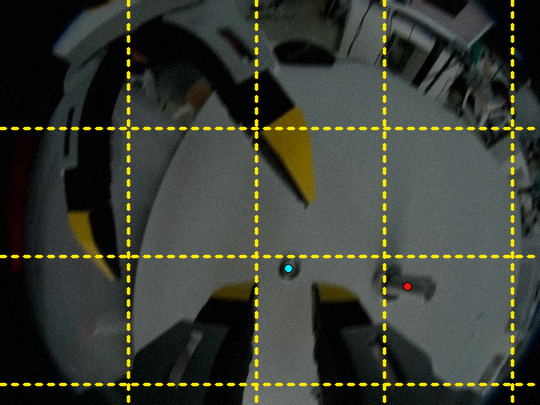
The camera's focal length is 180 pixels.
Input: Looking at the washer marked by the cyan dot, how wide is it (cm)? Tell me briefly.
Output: 1.9cm or so.
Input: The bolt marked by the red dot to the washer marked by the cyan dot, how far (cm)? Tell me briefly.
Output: They're about 10.6cm apart.
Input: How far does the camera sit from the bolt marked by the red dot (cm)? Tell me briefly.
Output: I'd say 10.4cm.
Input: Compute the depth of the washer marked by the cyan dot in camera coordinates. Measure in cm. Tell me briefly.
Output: It's 15.3cm away.
